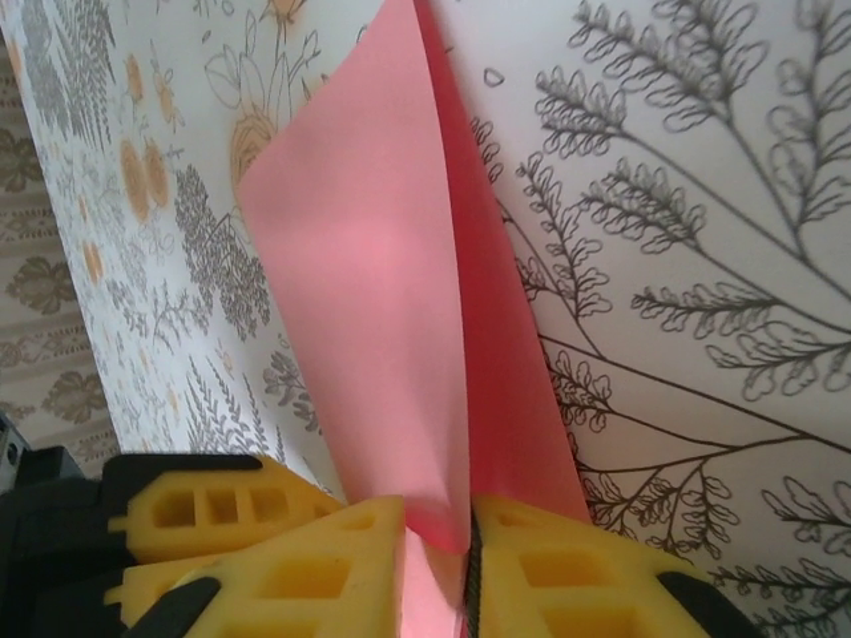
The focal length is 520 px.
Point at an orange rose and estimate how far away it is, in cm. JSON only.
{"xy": [130, 166], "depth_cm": 25.8}
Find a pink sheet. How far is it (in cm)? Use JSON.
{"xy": [370, 212], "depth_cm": 11.2}
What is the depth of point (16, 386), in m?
0.598
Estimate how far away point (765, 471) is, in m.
0.065
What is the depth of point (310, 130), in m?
0.122
